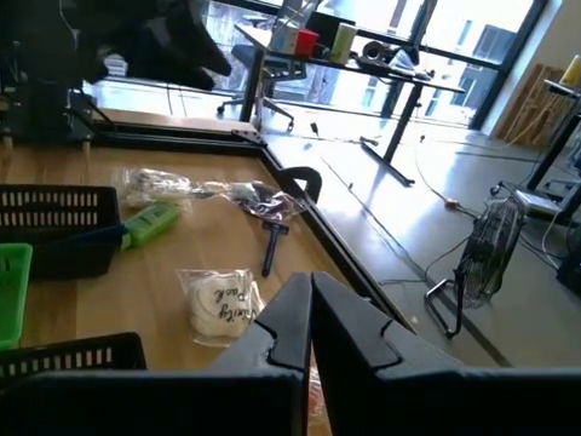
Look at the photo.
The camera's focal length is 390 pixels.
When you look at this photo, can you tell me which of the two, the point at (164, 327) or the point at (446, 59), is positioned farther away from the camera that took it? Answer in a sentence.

The point at (446, 59) is further away.

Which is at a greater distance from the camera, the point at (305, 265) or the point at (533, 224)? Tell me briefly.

the point at (533, 224)

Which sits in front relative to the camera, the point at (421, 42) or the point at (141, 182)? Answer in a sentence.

The point at (141, 182) is in front.

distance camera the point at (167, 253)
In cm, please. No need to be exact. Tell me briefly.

47 centimeters from the camera.

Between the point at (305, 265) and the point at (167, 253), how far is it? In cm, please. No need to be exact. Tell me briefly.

Straight line: 18 centimeters.

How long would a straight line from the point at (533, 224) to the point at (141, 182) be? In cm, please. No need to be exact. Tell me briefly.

~341 centimeters

